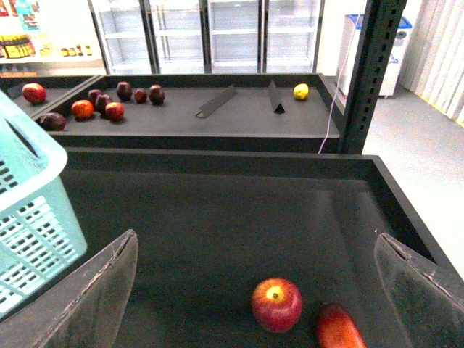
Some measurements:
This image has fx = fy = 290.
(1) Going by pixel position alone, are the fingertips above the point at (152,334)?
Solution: Yes.
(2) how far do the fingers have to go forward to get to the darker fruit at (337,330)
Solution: 181 millimetres.
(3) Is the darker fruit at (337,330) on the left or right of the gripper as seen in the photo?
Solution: Right.
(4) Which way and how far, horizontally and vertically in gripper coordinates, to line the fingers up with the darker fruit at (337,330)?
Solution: Right: 149 millimetres and down: 343 millimetres.
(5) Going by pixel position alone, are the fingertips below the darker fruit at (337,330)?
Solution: No.
